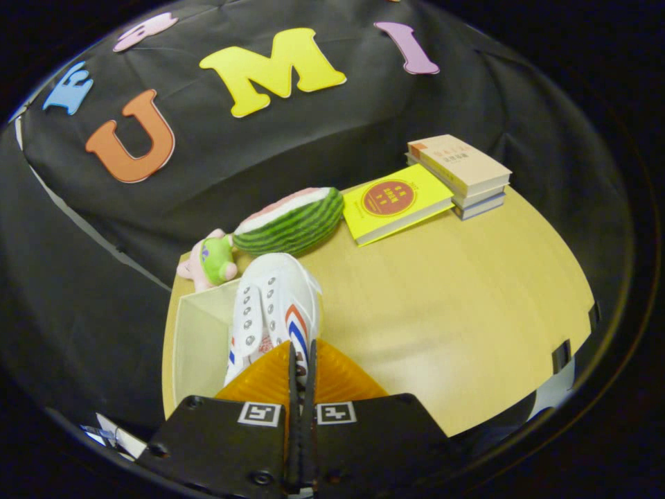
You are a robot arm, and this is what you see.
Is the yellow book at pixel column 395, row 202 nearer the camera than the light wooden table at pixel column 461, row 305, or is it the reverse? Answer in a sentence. Depth-wise, of the yellow book at pixel column 395, row 202 and the light wooden table at pixel column 461, row 305, the nearer is the light wooden table.
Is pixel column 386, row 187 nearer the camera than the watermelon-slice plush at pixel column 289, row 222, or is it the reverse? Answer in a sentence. Depth-wise, of pixel column 386, row 187 and the watermelon-slice plush at pixel column 289, row 222, the nearer is the watermelon-slice plush at pixel column 289, row 222.
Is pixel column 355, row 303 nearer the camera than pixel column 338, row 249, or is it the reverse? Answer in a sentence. Depth-wise, of pixel column 355, row 303 and pixel column 338, row 249, the nearer is pixel column 355, row 303.
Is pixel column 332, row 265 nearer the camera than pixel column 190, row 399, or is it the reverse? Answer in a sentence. Depth-wise, of pixel column 332, row 265 and pixel column 190, row 399, the nearer is pixel column 190, row 399.
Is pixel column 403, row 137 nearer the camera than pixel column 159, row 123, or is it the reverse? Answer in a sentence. Depth-wise, of pixel column 403, row 137 and pixel column 159, row 123, the nearer is pixel column 159, row 123.
